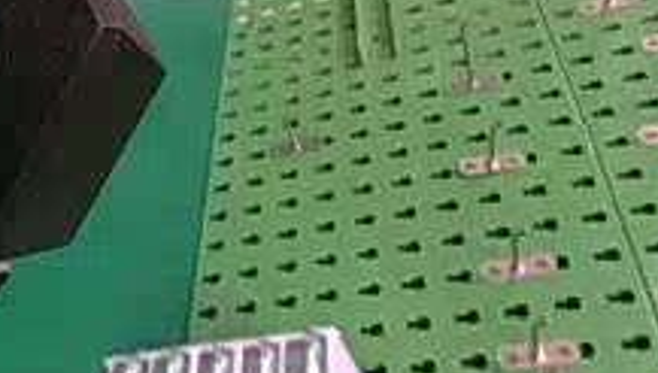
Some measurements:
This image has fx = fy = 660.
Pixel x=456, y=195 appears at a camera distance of 79.5cm.
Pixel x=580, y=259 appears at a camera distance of 70.1cm.
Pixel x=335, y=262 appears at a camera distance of 80.1cm.
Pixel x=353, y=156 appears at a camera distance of 88.1cm.
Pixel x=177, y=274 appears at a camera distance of 77.4cm.
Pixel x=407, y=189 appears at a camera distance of 81.9cm.
